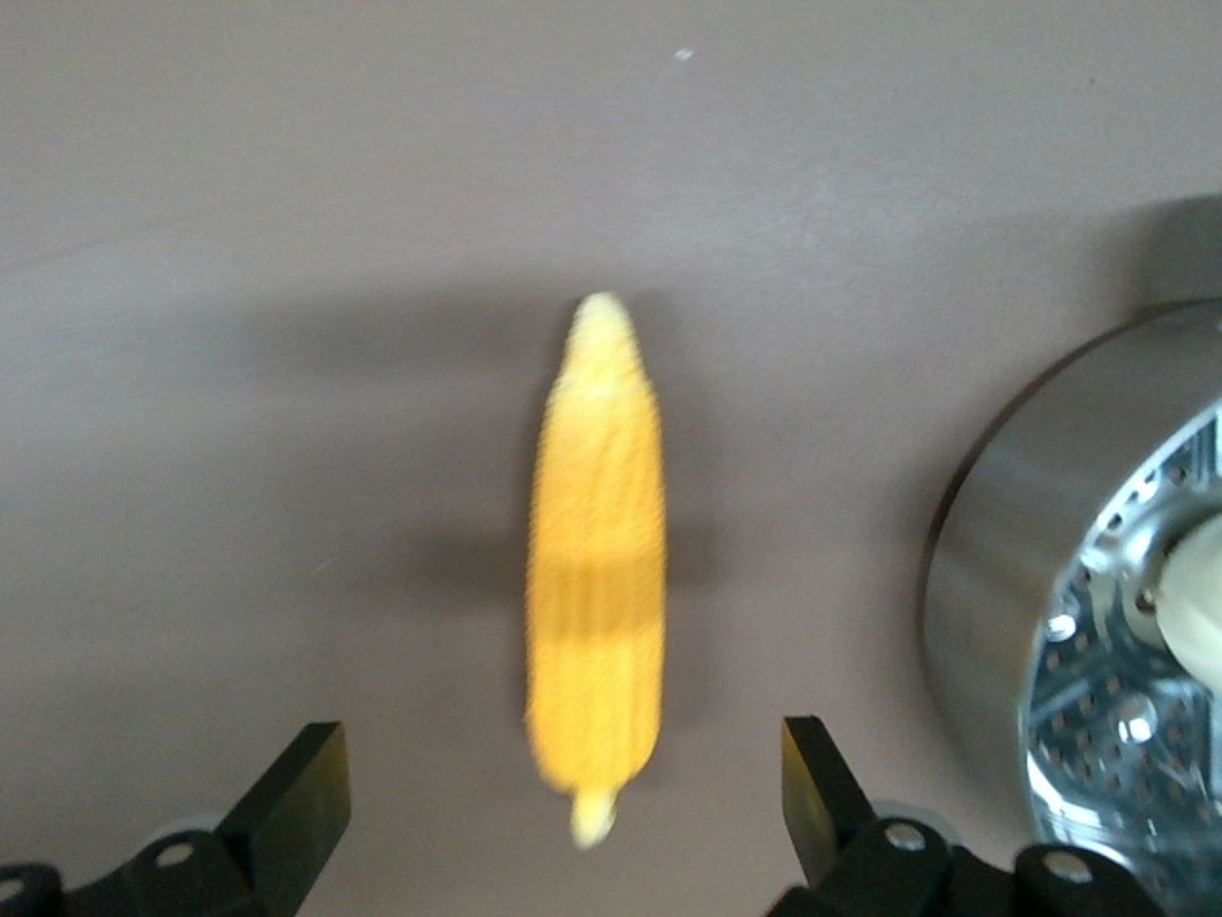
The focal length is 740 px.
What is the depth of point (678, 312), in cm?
26.6
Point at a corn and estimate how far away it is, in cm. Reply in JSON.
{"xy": [596, 577], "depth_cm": 24.7}
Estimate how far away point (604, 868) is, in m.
0.32
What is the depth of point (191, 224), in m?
0.26
